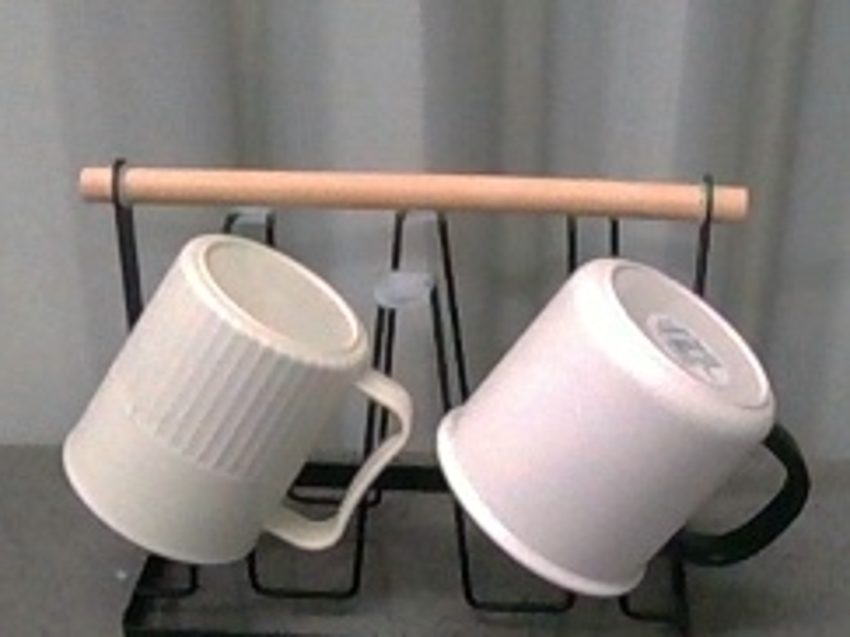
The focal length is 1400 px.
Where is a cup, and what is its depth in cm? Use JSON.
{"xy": [624, 411], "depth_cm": 45.2}
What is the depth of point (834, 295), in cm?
67.9
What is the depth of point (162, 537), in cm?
50.2
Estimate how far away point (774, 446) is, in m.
0.494
